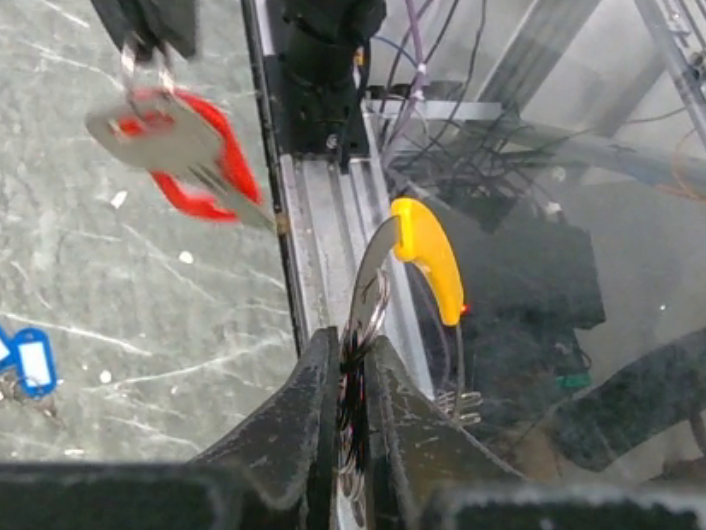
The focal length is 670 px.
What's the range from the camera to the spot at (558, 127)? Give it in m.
0.692 m.
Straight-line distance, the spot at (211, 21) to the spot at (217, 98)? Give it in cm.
9.3 cm.
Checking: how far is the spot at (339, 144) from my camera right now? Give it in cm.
58.1 cm.
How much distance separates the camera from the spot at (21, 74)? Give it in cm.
55.1 cm.
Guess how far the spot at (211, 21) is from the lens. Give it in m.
0.628 m.
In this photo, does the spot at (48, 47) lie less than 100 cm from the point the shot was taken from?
Yes.
